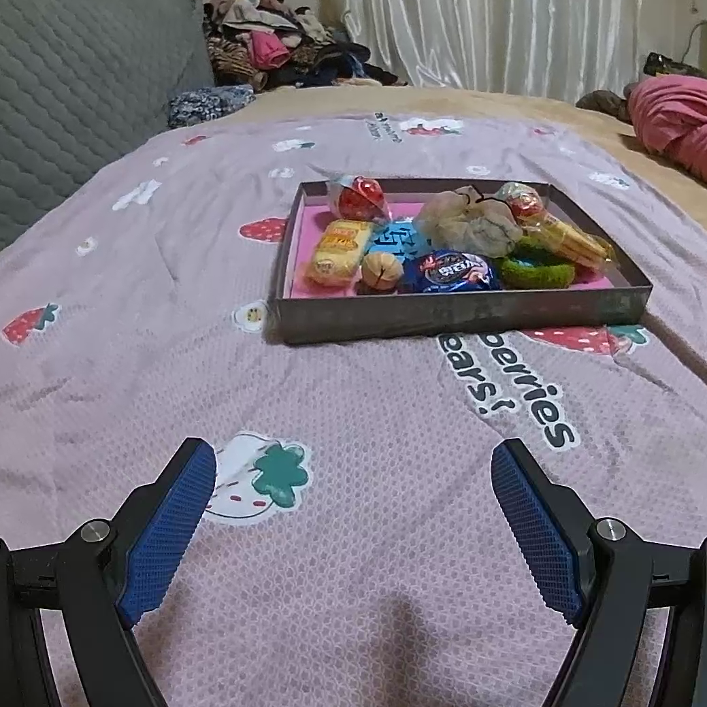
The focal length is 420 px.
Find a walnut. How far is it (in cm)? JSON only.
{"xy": [381, 272], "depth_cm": 31.9}
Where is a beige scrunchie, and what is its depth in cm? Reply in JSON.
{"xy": [465, 224], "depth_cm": 34.5}
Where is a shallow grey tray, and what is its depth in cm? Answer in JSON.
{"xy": [460, 317], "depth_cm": 29.1}
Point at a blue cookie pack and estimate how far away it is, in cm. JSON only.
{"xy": [452, 272], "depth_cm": 30.9}
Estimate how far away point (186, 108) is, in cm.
105.2
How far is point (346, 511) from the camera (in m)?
0.184
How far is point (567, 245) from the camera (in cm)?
31.9
